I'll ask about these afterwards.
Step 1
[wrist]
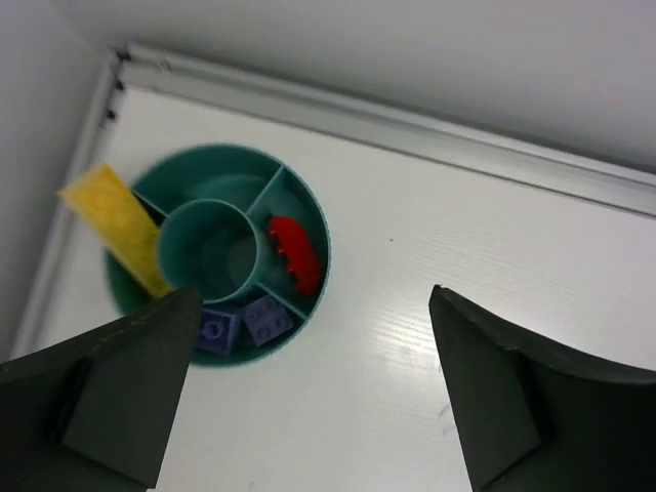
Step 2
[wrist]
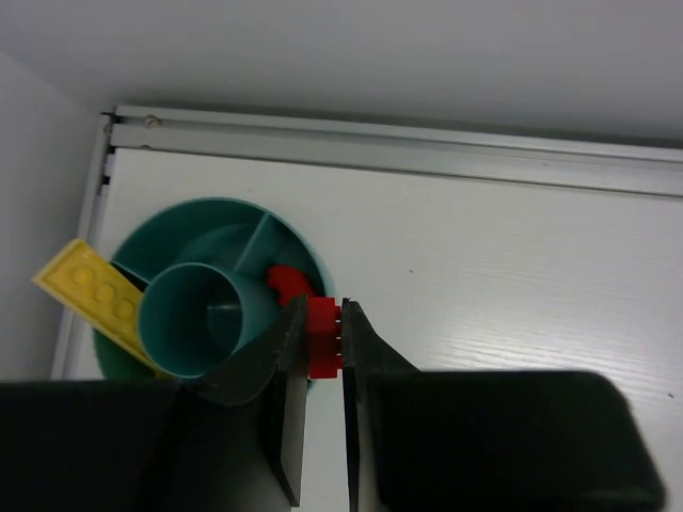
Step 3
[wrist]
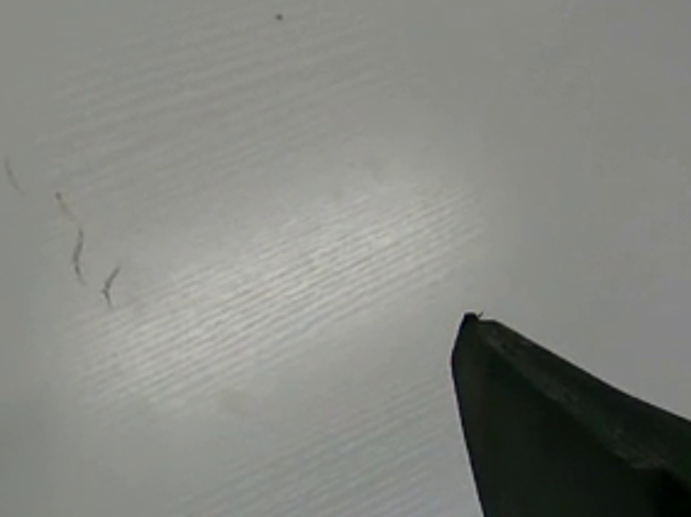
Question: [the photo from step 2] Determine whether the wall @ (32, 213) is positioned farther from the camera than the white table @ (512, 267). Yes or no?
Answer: Yes

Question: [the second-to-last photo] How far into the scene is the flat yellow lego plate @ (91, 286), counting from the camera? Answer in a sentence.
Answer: The picture puts the flat yellow lego plate @ (91, 286) at a depth of 244 mm.

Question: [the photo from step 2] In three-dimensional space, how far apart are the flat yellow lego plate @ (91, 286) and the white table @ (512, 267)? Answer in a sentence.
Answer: distance from the flat yellow lego plate @ (91, 286) to the white table @ (512, 267) is roughly 296 mm

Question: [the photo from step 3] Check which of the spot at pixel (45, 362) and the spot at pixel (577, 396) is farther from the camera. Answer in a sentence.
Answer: Out of the spot at pixel (45, 362) and the spot at pixel (577, 396), the one further from the camera is the spot at pixel (45, 362).

